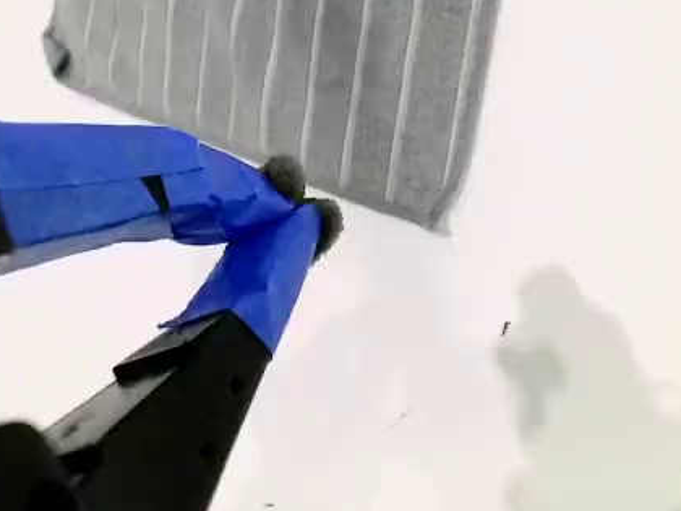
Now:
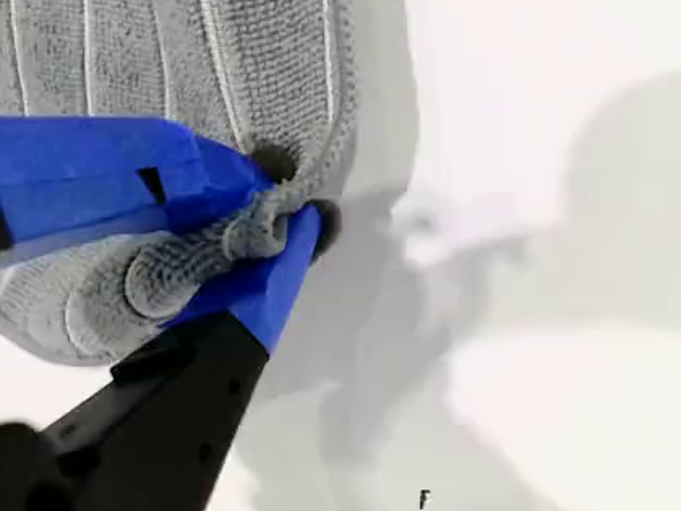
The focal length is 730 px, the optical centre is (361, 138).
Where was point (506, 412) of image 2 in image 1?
[603, 342]
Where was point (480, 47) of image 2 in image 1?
[627, 82]
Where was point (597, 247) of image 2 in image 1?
out of view
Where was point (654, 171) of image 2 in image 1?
out of view
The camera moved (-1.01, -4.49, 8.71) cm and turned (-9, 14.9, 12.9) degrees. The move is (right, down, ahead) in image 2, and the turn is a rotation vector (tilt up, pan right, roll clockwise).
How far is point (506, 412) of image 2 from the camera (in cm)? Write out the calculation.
In image 1: (603, 342)
Lens distortion: small
Corrected for the turn = (603, 342) rotated by (9, -14.9, -12.9) degrees = (426, 182)
Shift in y = 182 − 412 = -230 px
Pixels from centre = 182 − 138 = 44 px
Depth = (focal length × move down − pixels from centre × move ahead) / shift = (730 × (-4.49) − 44 × 8.71) / (-230) = (-3277.7 − 383.24) / (-230) = -3660.94 / (-230) = 15.9 cm
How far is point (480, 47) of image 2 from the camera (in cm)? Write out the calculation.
In image 1: (627, 82)
Lens distortion: small
Corrected for the turn = (627, 82) rotated by (9, -14.9, -12.9) degrees = (401, -65)
Shift in y = -65 − 47 = -112 px
Pixels from centre = -65 − 138 = -203 px
Depth = (focal length × move down − pixels from centre × move ahead) / shift = (730 × (-4.49) − (-203) × 8.71) / (-112) = (-3277.7 − (-1768.13)) / (-112) = -1509.57 / (-112) = 13.5 cm
